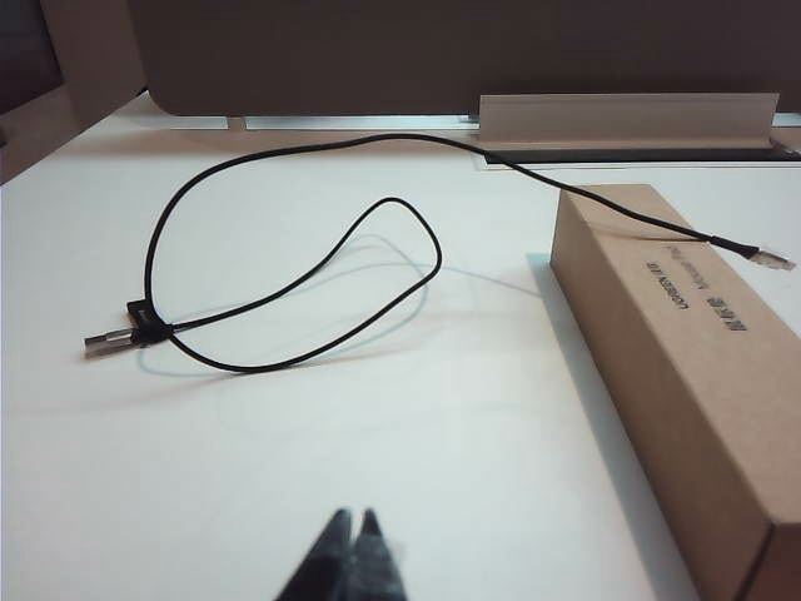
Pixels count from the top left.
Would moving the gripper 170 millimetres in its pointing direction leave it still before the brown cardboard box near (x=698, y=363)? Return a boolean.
False
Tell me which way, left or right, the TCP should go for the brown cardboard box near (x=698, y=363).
Going by the photo, right.
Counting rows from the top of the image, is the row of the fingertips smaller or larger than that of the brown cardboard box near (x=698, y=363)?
The row number is larger for the fingertips.
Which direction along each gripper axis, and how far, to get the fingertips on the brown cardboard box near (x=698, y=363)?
The gripper should go 132 millimetres right, 63 millimetres down and 139 millimetres forward.
